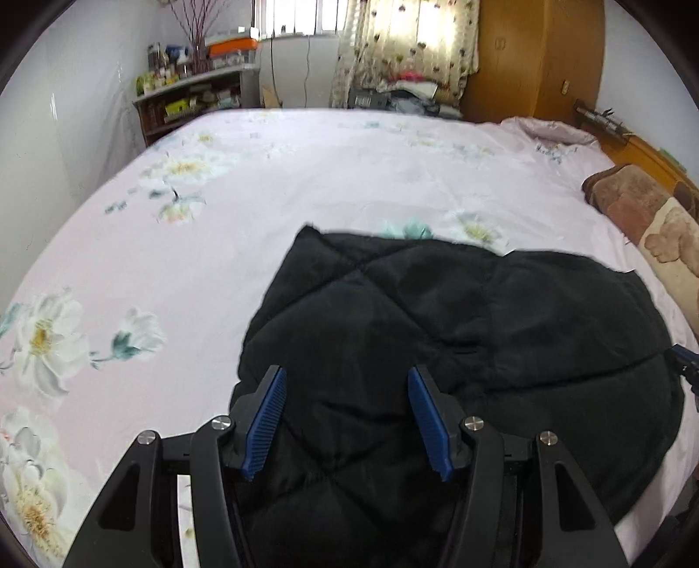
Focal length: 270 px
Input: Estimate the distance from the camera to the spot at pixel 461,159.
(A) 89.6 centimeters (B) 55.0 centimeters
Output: (B)
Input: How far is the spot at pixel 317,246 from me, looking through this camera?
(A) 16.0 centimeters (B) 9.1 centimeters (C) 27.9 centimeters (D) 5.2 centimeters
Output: (A)
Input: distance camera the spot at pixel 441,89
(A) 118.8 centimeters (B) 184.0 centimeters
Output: (A)
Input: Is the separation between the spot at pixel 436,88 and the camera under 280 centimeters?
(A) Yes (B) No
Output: (A)
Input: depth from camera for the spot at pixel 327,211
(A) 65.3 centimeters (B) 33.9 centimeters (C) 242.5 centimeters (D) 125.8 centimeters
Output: (B)
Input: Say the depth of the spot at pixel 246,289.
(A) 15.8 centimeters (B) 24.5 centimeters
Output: (B)
